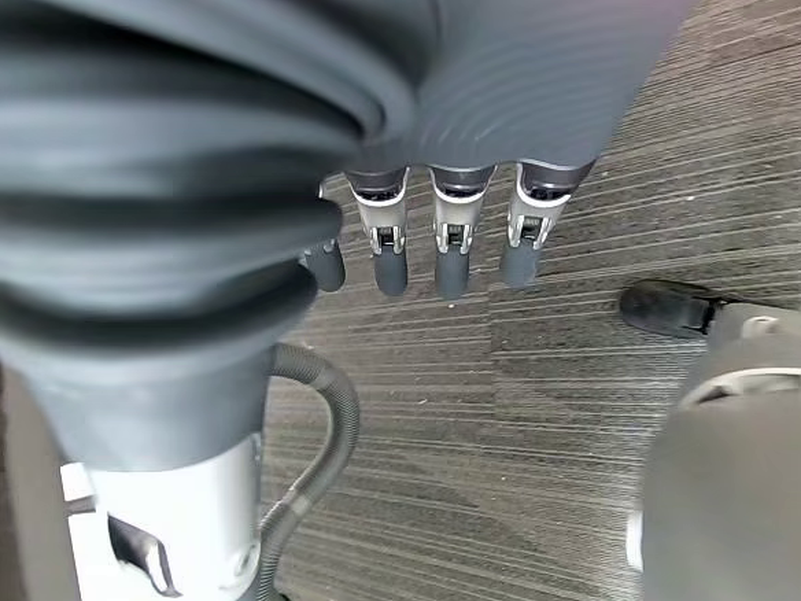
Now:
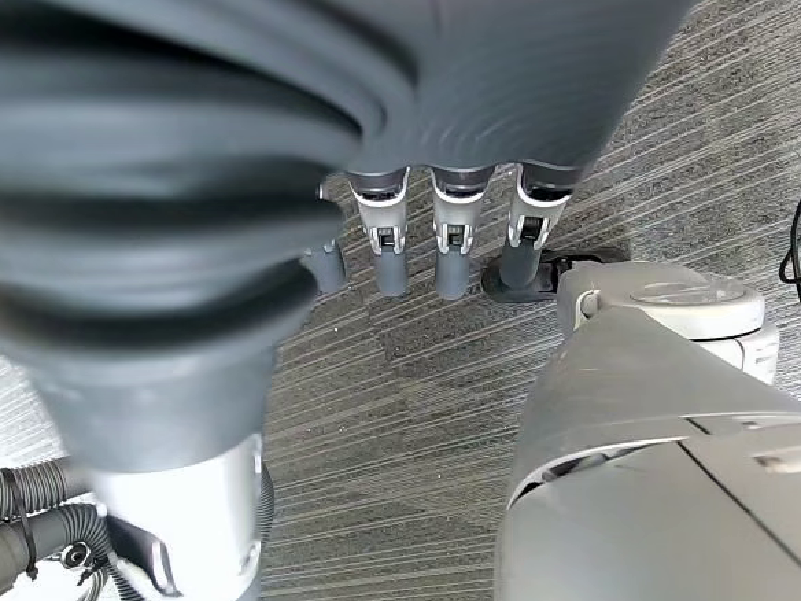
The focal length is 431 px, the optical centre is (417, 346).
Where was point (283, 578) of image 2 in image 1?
[321, 521]
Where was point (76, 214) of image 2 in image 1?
on the gripper
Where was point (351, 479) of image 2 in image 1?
[415, 452]
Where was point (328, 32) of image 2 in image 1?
on the gripper
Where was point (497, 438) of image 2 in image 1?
[577, 461]
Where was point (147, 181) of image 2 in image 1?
on the gripper
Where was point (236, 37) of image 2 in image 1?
on the gripper
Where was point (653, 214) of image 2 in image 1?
out of view
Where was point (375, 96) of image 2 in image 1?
on the gripper
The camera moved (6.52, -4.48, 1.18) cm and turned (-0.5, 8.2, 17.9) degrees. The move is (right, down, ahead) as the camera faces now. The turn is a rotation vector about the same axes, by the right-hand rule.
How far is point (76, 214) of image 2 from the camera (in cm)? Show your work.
Match in image 1: it moves with the camera, so can't triangulate
Depth by eye ~ 4.2 cm
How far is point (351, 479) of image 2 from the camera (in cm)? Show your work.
Match in image 1: (415, 452)
Lens distortion: small
Without the rotation = (415, 452) rotated by (0.5, -8.2, -17.9) degrees = (386, 454)
Parallax in x = 386 - 351 = 35 px
Pixels from centre = 386 - 417 = -31 px
Depth = (focal length * move right - pixels from centre * move ahead) / parallax = (431 * 6.52 - (-31) * 1.18) / 35 = (2810.12 - (-36.58)) / 35 = 2846.7 / 35 = 81.3 cm
